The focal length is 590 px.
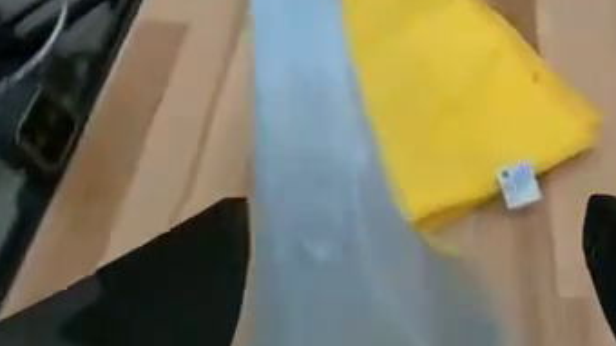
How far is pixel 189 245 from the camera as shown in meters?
0.083

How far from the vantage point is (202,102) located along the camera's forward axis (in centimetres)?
43.2

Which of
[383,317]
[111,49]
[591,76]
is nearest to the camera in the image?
[383,317]

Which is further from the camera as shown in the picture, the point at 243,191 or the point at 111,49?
the point at 111,49

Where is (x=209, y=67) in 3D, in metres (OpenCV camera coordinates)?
(-0.073, -0.080, 0.449)

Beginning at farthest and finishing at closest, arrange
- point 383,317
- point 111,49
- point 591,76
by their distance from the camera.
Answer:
point 111,49 → point 591,76 → point 383,317

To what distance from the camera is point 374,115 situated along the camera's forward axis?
1.271 ft

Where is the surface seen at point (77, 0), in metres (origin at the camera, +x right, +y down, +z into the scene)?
(-0.699, -0.528, 1.829)

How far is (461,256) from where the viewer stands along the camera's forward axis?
1.099 feet

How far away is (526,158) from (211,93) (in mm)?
227

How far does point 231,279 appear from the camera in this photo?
0.314 ft

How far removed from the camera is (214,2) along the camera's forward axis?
0.488 m

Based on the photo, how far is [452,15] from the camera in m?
0.419

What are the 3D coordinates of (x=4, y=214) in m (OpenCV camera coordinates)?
(-0.738, 0.098, 1.528)

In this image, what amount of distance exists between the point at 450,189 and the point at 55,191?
261mm

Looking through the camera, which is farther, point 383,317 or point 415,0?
point 415,0

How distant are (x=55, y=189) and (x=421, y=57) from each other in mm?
265

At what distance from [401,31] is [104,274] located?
0.375m

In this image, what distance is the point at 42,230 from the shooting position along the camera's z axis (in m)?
0.398

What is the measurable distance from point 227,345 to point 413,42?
34.9 centimetres

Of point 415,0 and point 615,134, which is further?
point 415,0

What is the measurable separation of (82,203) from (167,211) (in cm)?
6.0

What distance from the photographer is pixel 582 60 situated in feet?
1.271
